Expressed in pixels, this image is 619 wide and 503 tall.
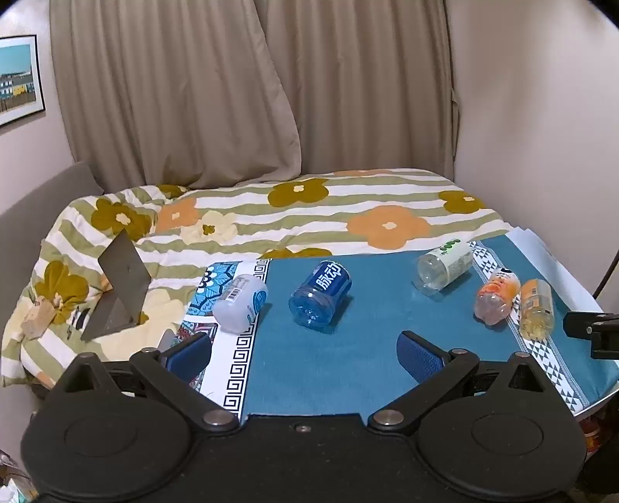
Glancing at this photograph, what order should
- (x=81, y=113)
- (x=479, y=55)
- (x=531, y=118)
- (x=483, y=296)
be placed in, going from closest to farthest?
(x=483, y=296) < (x=531, y=118) < (x=479, y=55) < (x=81, y=113)

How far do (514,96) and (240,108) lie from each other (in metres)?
1.263

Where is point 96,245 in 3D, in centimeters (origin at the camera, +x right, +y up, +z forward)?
(-84.8, 9.5, 95.8)

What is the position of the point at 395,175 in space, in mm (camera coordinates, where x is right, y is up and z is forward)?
(435, 444, 1285)

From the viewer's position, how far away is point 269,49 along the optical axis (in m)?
1.068

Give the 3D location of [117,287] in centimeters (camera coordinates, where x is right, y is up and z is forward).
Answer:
(-48.9, -4.9, 64.6)

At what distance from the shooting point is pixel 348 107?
133.5 centimetres

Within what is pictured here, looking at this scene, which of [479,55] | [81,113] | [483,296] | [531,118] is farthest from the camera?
[81,113]

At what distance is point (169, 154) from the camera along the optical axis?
139.8cm

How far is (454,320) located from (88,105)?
188.7cm

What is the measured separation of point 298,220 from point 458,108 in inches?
42.59

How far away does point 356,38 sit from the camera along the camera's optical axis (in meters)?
1.065

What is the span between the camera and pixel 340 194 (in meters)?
1.163

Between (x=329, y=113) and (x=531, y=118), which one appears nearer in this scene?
(x=531, y=118)

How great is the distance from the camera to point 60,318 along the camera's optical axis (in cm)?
73.3

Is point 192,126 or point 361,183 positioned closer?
point 361,183

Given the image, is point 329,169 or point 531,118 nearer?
point 531,118

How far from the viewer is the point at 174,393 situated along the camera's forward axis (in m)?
0.068

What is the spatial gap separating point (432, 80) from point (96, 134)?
189.5 cm

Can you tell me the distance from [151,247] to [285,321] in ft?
2.817

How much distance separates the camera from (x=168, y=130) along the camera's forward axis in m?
1.312

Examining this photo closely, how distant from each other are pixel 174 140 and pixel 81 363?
1.616 metres

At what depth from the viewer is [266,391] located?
1.109 ft
